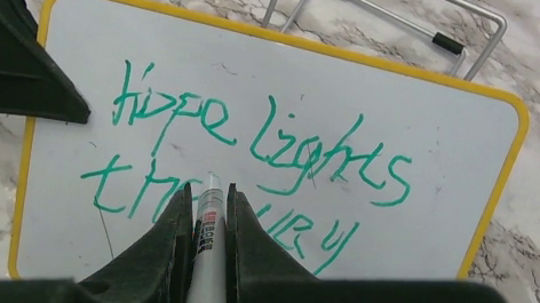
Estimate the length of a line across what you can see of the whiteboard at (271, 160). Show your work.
Real span ≈ 30.0 cm
Endpoints: (26, 127), (499, 192)
Span in the image = sqrt((499 - 26)^2 + (192 - 127)^2) = 477 px
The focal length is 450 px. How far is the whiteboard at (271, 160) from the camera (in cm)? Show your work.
Depth = focal length * real span / span in the image = 450 * 30.0 / 477 = 28.3 cm
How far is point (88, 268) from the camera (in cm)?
29.6
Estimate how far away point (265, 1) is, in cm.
42.6
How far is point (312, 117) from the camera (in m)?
0.28
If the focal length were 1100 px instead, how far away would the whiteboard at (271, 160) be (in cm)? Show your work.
Depth = focal length * real span / span in the image = 1100 * 30.0 / 477 = 69.2 cm
